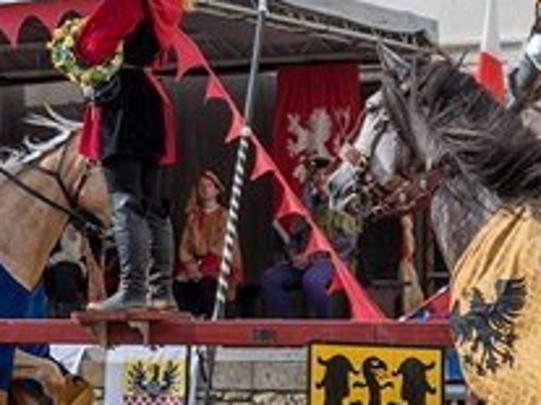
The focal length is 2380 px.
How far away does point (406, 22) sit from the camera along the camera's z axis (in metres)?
14.6

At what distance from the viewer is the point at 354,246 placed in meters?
14.9

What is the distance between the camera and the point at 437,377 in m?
8.82

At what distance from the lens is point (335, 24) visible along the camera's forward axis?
13964 millimetres

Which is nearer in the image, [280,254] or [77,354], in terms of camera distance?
[77,354]

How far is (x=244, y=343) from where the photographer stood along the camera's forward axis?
9.13 metres

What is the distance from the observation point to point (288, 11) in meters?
13.3

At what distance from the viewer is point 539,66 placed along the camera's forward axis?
7.90 metres

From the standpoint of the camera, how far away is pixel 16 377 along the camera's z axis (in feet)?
38.0

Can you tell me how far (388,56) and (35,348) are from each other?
3.81 meters

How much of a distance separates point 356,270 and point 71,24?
247 inches

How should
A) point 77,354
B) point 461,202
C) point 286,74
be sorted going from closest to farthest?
point 461,202
point 77,354
point 286,74

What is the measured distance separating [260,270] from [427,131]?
27.3 ft

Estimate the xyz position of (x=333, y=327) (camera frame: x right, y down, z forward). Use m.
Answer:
(0.23, 0.47, 8.86)

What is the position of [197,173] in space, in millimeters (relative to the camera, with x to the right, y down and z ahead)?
(-513, -202, 16699)

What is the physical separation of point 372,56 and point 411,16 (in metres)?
0.89

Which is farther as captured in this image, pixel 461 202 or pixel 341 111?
pixel 341 111

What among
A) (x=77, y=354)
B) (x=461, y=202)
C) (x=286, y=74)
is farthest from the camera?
(x=286, y=74)

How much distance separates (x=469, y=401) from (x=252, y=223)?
5048mm

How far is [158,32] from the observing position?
31.3ft

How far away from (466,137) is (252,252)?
8.49 metres

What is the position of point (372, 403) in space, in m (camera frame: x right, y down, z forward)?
(0.38, 0.75, 8.82)
